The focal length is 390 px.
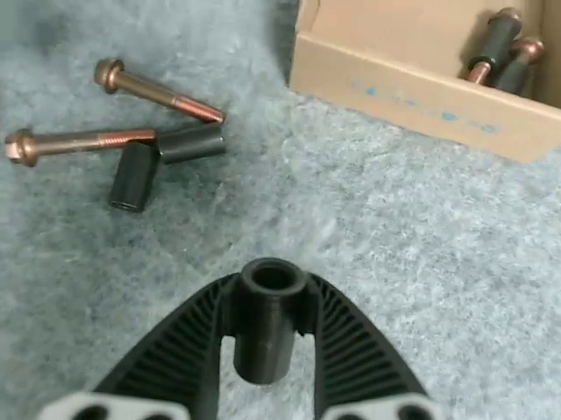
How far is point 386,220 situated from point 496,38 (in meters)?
0.135

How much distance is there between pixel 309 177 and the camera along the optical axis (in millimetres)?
226

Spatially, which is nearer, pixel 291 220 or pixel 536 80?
pixel 291 220

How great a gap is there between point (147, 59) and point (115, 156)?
0.206 feet

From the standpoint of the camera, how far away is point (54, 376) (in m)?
0.192

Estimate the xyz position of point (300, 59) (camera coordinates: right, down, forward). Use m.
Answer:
(0.004, -0.079, 0.207)

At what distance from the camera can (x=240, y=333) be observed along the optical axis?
121mm

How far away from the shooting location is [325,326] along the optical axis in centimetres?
10.3

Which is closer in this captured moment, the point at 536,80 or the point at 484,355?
the point at 484,355

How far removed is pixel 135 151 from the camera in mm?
211

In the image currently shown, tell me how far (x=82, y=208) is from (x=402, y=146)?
183 millimetres

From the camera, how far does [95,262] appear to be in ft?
0.674

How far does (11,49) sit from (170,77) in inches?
3.63

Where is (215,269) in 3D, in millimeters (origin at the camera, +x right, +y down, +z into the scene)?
(-41, 32, 209)

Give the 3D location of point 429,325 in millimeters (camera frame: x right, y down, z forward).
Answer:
(73, 62, 212)

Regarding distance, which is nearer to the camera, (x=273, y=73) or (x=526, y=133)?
(x=526, y=133)

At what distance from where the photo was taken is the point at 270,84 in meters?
0.238

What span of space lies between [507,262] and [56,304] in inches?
9.55

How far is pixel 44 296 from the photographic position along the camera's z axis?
0.200m

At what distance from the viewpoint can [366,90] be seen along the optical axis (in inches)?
8.52

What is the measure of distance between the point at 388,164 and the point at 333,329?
150 mm
